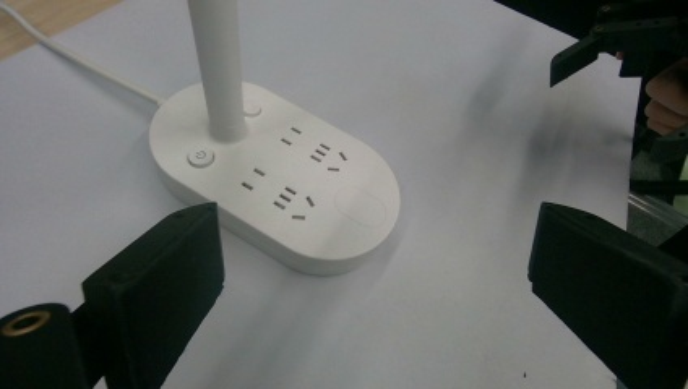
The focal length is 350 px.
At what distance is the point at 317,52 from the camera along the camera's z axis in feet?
1.128

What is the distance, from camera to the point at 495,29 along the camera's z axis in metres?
0.422

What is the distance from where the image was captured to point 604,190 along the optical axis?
322 millimetres

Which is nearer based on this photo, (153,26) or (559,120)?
(153,26)

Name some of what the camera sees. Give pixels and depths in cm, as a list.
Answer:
- stem [219,67]: 18.7 cm

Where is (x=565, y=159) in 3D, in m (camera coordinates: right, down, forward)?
(0.211, -0.034, 0.333)

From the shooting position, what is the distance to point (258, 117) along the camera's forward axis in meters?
0.252

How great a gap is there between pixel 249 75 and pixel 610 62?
1.435ft

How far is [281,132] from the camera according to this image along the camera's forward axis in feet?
0.816

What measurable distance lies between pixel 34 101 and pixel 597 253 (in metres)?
0.349

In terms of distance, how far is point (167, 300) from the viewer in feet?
0.234

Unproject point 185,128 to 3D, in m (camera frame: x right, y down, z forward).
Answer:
(-0.106, -0.044, 0.236)

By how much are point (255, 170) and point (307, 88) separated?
122mm

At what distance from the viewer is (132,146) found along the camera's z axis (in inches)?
10.07

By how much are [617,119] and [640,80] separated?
9.6 cm

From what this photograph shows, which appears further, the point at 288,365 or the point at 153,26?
the point at 153,26

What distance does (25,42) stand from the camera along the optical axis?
0.300 metres

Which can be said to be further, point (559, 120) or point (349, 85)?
point (559, 120)
